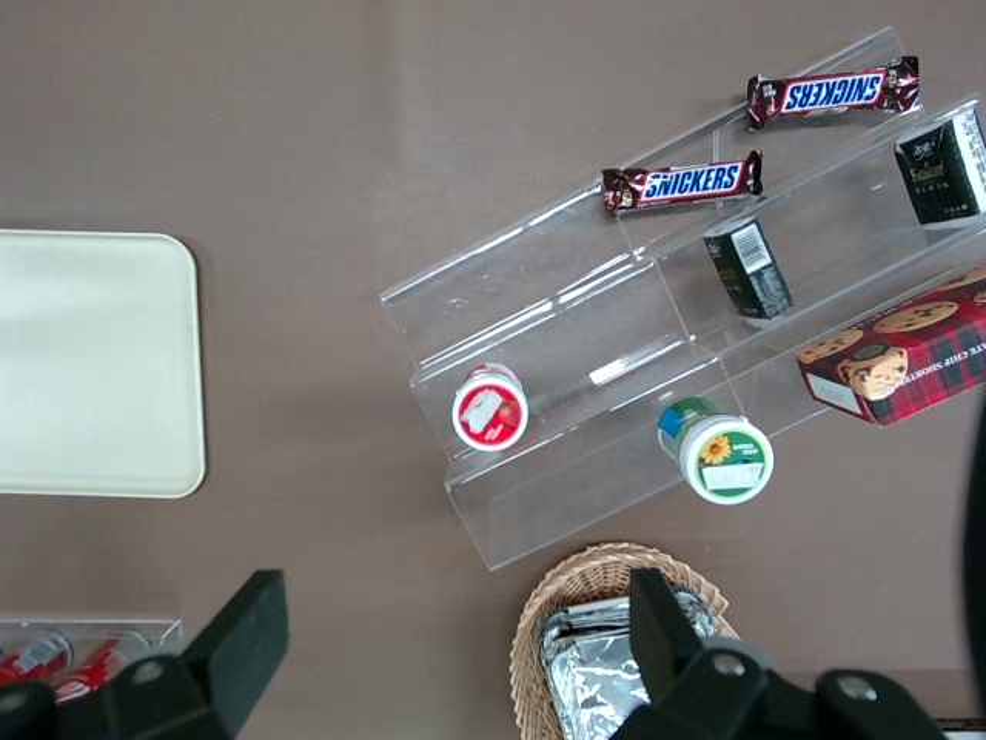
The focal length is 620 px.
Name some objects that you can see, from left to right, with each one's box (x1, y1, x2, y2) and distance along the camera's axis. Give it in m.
clear plastic organizer: [382, 28, 923, 370]; 0.560 m
clear plastic organizer: [411, 111, 980, 569]; 0.565 m
white jar with red lid: [451, 362, 528, 452]; 0.405 m
wicker basket: [510, 543, 738, 740]; 0.585 m
silver foil bag: [541, 587, 715, 740]; 0.523 m
Snickers candy bar: [602, 150, 763, 216]; 0.507 m
green sunflower lid jar: [658, 398, 773, 506]; 0.349 m
small black box: [704, 217, 793, 321]; 0.436 m

